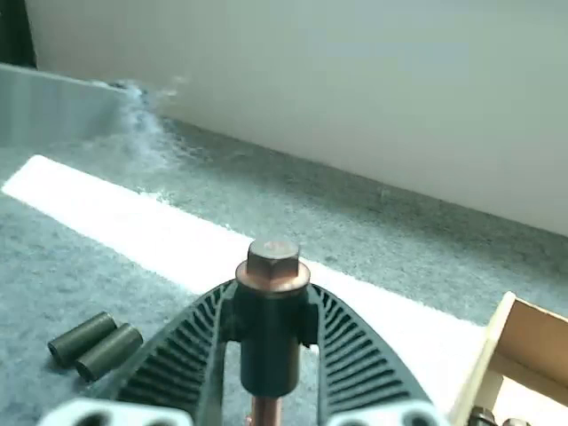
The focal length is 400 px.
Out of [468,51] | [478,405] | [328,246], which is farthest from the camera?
[468,51]

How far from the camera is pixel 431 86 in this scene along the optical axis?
41.3 centimetres

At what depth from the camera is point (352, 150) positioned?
0.482 m

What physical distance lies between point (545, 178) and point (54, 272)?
450 millimetres

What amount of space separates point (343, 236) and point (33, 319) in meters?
0.249

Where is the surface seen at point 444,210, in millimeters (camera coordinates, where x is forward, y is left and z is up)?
(438, -164, 3)

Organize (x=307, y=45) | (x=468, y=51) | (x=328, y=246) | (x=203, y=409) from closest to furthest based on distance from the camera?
(x=203, y=409) < (x=328, y=246) < (x=468, y=51) < (x=307, y=45)

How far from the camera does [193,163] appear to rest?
1.534 feet

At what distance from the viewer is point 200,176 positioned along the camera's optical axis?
443mm

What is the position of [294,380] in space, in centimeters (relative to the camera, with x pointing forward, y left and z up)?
(11.8, 0.0, -4.9)

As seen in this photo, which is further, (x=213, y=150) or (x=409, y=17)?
(x=213, y=150)

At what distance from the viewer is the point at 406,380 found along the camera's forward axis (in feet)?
0.274

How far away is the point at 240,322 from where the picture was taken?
112mm

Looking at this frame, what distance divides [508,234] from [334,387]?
0.389m

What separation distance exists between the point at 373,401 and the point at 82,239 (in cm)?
31.3

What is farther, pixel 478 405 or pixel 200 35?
pixel 200 35

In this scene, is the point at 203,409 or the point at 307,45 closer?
the point at 203,409

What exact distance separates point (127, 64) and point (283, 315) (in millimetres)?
577

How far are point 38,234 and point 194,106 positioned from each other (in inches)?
11.45

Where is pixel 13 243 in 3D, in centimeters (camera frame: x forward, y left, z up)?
(31.5, 22.0, -2.4)

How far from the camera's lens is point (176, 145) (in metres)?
0.503

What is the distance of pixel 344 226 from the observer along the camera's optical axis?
0.390 metres

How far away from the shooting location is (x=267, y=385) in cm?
11.5
